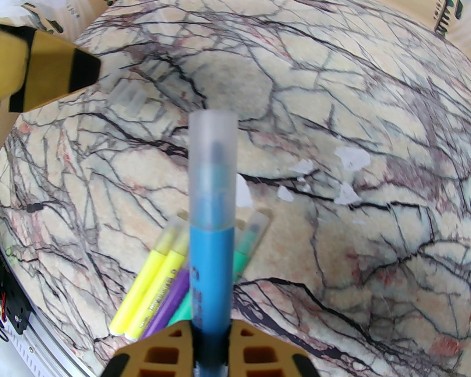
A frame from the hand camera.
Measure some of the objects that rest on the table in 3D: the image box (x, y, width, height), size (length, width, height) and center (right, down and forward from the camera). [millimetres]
1. yellow marker: [109, 216, 79, 120]; [129, 14, 16]; [-77, 82, 195] mm

